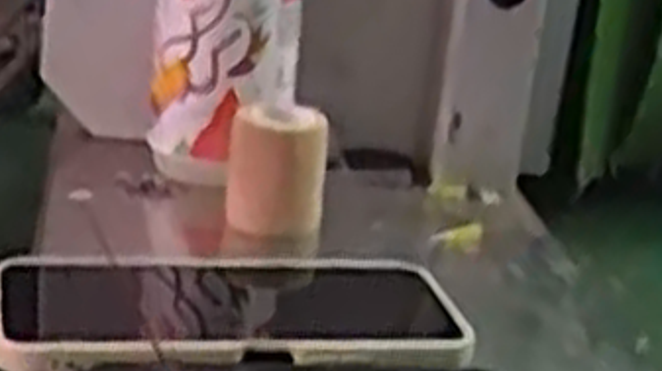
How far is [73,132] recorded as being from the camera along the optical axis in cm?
76.0

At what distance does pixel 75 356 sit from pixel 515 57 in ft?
1.031

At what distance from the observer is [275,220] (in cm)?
63.0

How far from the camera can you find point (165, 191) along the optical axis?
68.9 cm

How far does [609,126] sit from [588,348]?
0.224 metres

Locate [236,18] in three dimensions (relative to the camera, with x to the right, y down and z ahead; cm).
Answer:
(-4.2, -7.5, 66.7)

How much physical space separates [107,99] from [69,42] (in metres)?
0.038

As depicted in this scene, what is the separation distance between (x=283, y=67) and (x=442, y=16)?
89 mm

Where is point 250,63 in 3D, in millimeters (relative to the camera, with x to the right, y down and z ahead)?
(-37, -55, 673)

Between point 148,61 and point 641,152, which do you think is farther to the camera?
point 641,152

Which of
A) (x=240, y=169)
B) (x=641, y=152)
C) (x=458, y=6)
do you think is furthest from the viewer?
(x=641, y=152)

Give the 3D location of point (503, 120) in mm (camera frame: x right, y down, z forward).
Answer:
(85, -32, 730)

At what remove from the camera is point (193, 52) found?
0.676 meters

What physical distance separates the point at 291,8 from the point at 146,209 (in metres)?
0.119

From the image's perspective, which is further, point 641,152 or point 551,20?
point 641,152

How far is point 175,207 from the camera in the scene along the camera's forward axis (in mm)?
693

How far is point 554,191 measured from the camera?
752 millimetres

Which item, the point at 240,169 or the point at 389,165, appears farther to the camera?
the point at 389,165

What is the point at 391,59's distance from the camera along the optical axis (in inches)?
29.15

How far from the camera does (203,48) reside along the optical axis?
67.3 centimetres

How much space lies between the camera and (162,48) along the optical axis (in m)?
0.686

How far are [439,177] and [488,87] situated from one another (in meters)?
0.051

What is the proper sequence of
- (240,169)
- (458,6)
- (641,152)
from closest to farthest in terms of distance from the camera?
(240,169), (458,6), (641,152)
